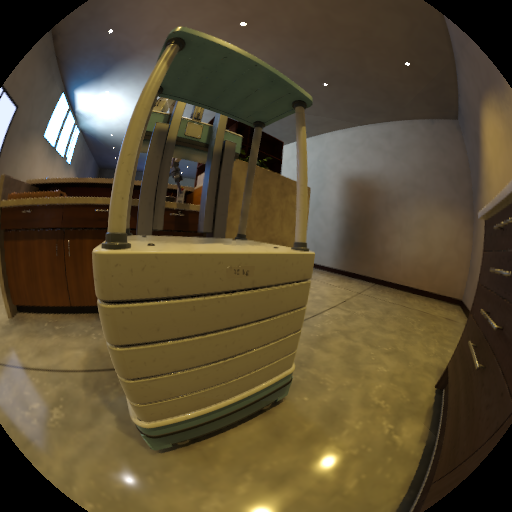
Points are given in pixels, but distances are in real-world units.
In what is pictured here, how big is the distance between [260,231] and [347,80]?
110.89 inches

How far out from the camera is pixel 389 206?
2571 mm

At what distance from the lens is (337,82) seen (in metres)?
1.744

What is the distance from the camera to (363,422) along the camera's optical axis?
1.380 ft

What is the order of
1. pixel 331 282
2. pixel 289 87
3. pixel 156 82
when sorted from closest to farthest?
1. pixel 156 82
2. pixel 289 87
3. pixel 331 282

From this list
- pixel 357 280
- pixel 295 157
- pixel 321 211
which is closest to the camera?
pixel 357 280

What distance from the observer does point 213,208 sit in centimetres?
70.7

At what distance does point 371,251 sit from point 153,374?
3.505m

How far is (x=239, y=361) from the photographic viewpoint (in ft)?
1.256

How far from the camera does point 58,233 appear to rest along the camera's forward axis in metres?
0.682

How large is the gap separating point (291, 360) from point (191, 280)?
0.442m

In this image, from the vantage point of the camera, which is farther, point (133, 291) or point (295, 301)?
point (295, 301)

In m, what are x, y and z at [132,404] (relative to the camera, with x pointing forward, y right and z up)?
(0.234, -0.259, -0.311)

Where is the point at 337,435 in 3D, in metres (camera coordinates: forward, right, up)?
(0.388, 0.293, -0.645)

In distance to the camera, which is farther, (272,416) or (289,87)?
(272,416)

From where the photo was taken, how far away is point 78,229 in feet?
2.569

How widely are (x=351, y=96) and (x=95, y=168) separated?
9035 millimetres

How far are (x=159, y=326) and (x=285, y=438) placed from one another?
588mm

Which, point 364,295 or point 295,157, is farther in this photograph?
point 295,157

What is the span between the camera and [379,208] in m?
2.728

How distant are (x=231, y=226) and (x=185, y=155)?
1.981 ft

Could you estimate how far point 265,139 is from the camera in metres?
2.562

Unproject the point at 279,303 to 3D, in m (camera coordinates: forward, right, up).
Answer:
(0.430, 0.056, -0.114)
